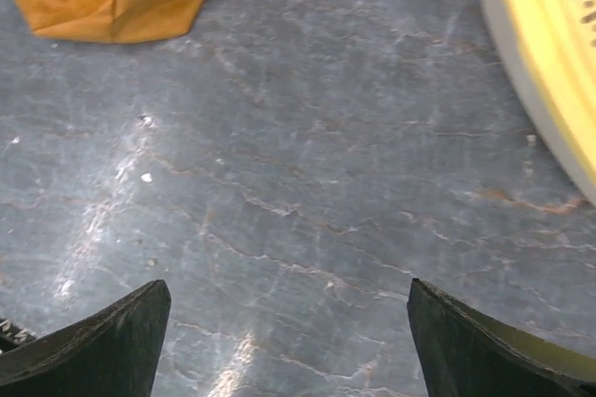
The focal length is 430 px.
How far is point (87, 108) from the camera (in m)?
0.310
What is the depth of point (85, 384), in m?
0.089
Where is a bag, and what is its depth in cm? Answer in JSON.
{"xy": [85, 20], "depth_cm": 27.2}
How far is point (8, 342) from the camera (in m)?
0.326
